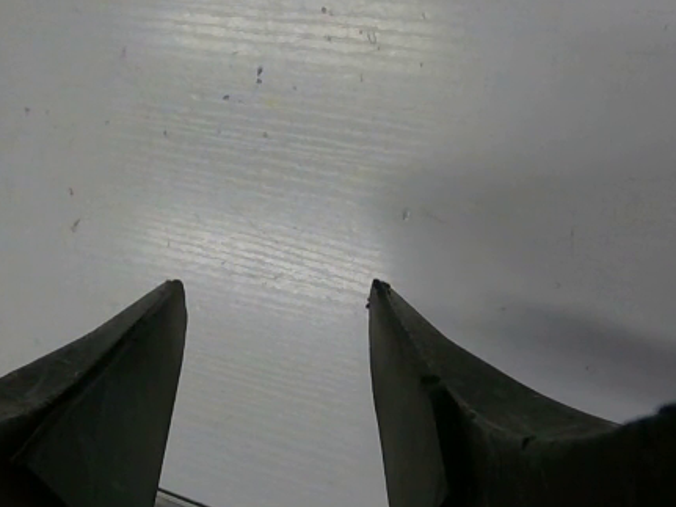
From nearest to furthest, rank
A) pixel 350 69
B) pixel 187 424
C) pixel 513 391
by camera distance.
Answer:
pixel 513 391 → pixel 350 69 → pixel 187 424

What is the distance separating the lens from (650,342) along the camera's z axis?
0.198 metres

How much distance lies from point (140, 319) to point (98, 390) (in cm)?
3.0

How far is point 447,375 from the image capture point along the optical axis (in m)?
0.091

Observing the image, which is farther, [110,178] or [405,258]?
[110,178]

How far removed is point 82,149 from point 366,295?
0.452 feet

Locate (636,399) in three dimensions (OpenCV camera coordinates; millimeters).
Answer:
(93, 46, 202)

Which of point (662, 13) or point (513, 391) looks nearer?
point (513, 391)

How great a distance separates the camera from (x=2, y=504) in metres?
0.060

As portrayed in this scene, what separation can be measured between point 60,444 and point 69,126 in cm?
21.6

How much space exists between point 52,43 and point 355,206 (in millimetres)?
152

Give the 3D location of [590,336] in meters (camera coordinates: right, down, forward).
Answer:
(0.080, 0.026, 0.203)

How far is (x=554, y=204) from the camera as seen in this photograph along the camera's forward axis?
20.0cm

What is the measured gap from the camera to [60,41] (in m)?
0.252

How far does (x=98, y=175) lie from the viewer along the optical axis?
0.840ft

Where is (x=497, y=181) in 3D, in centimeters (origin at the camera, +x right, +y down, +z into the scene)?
(5.2, -2.4, 20.4)

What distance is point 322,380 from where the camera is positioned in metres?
0.237

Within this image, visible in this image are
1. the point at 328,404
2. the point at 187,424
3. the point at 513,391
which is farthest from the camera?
the point at 187,424

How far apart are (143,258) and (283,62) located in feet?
0.330

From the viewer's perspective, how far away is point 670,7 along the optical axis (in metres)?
0.181

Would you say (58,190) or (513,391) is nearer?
(513,391)

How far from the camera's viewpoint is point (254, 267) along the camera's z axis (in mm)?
239

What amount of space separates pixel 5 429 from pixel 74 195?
0.715ft
